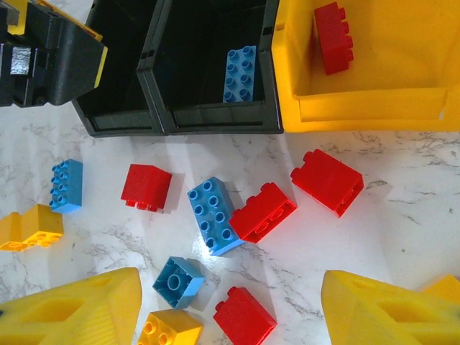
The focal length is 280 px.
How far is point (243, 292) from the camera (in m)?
0.221
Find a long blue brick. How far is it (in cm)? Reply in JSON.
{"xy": [66, 192], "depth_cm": 34.7}
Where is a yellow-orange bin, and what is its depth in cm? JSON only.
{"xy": [399, 83], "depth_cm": 22.6}
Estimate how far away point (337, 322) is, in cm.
8.2
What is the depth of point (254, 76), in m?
0.270
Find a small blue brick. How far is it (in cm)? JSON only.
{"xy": [180, 280], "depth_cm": 23.8}
